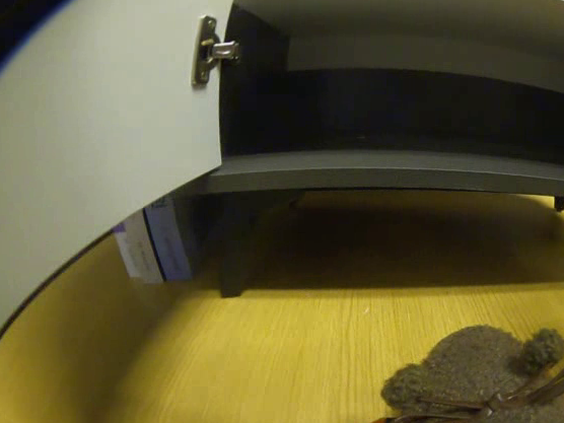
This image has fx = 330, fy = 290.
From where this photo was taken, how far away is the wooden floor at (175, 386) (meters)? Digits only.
0.196

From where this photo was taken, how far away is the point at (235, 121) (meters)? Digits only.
0.314

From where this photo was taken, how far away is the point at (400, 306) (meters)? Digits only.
0.237

